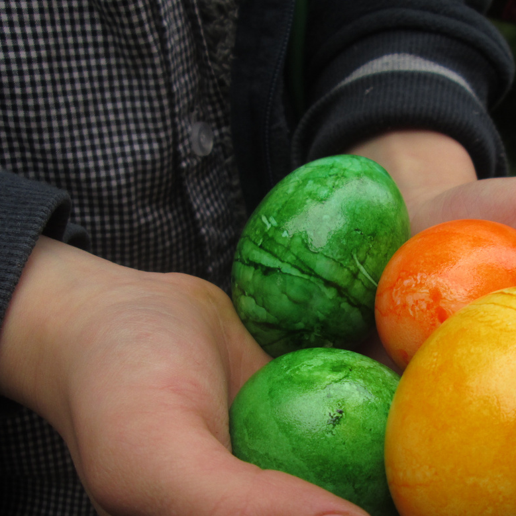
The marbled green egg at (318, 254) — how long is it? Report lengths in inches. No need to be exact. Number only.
2
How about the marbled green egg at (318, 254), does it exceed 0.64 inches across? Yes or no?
yes
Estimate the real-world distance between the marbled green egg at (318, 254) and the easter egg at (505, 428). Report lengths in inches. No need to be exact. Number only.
3
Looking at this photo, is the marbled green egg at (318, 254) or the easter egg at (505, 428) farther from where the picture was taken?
marbled green egg
